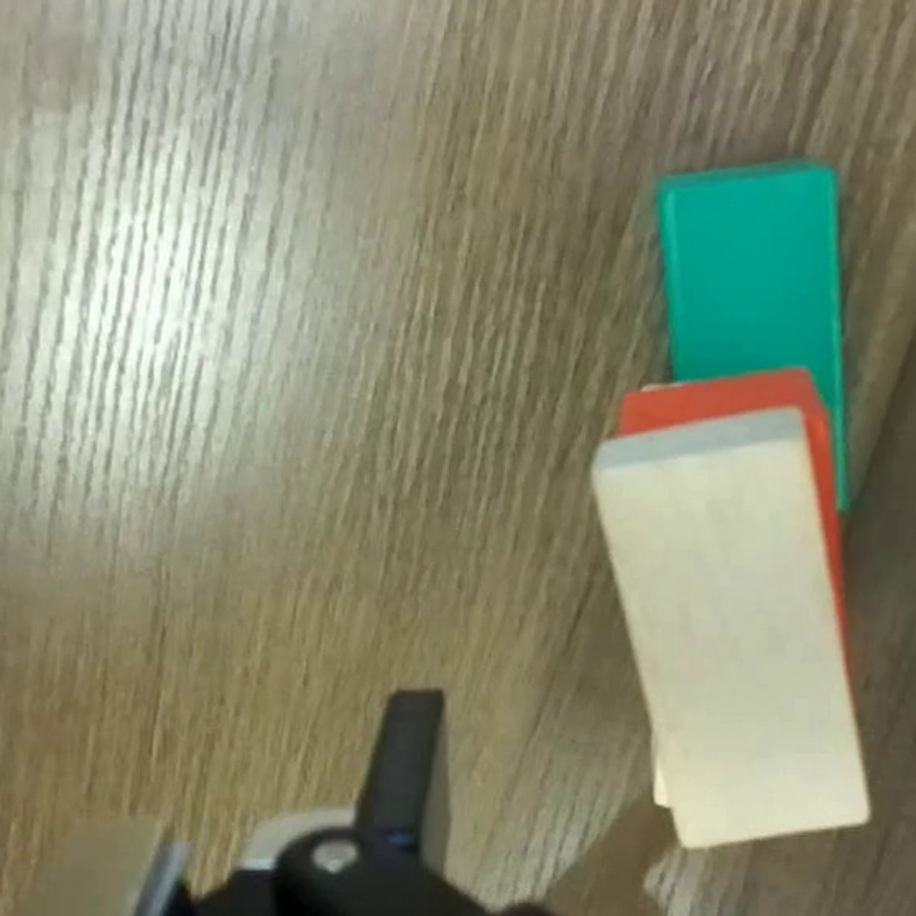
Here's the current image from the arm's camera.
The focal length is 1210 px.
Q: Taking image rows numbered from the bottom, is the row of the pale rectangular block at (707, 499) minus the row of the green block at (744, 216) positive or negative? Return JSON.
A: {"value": "negative"}
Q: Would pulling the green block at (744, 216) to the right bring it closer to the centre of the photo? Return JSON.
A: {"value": "no"}
